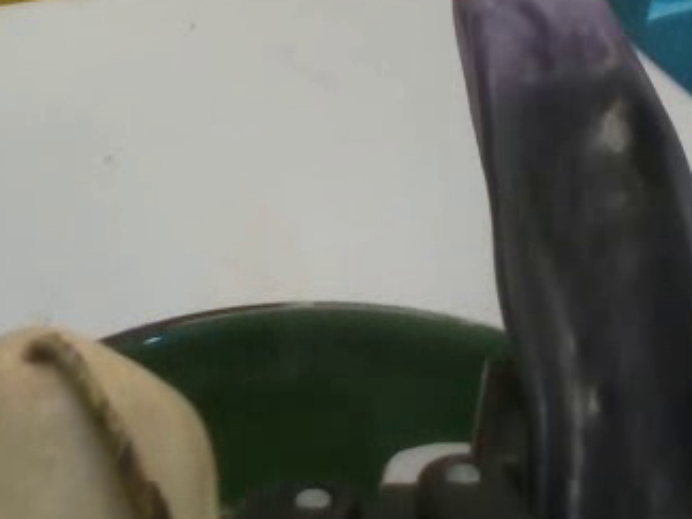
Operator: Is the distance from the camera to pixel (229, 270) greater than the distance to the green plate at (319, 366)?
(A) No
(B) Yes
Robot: (B)
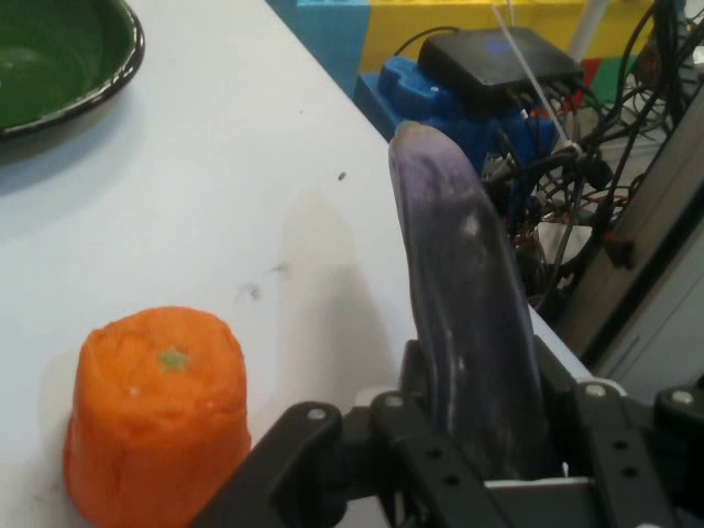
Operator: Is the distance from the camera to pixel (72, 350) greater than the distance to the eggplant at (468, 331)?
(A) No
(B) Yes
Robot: (B)
